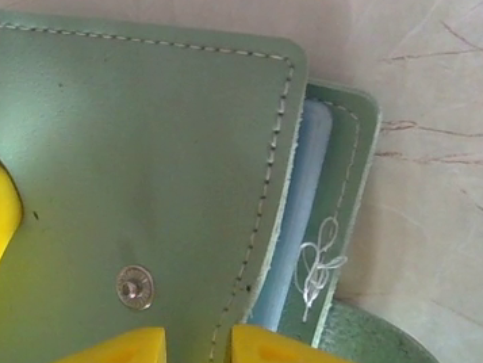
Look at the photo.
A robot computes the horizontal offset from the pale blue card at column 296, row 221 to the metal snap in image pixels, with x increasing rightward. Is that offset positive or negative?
negative

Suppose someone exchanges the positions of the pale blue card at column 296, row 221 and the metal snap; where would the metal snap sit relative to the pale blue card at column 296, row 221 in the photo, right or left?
right

